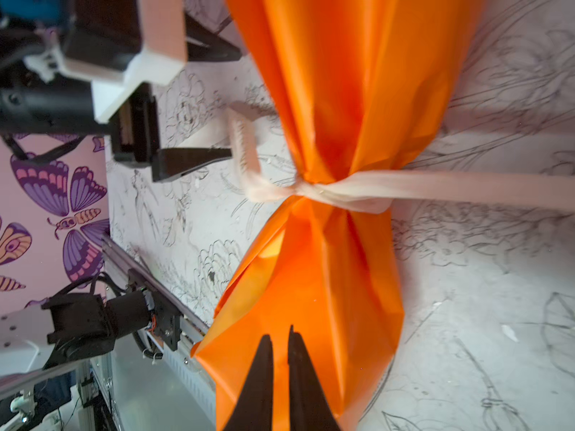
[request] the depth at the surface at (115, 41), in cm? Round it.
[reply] 10 centimeters
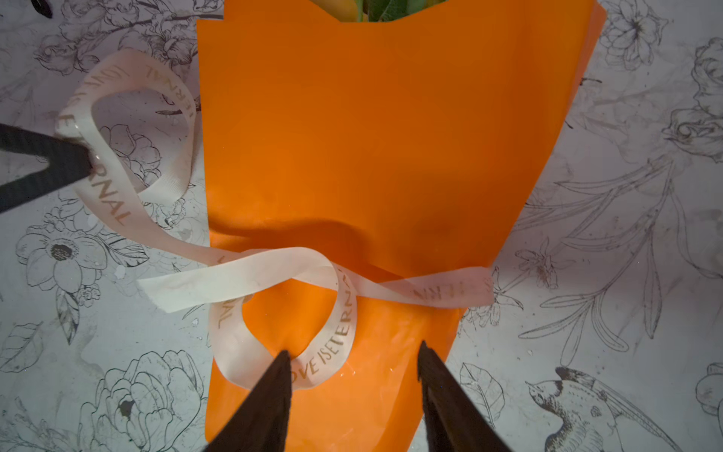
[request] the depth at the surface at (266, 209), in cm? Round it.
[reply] 19 centimeters
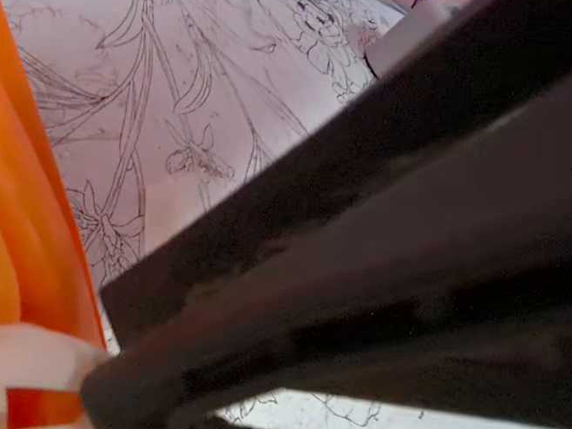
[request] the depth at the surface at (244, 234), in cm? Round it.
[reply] 8 centimeters
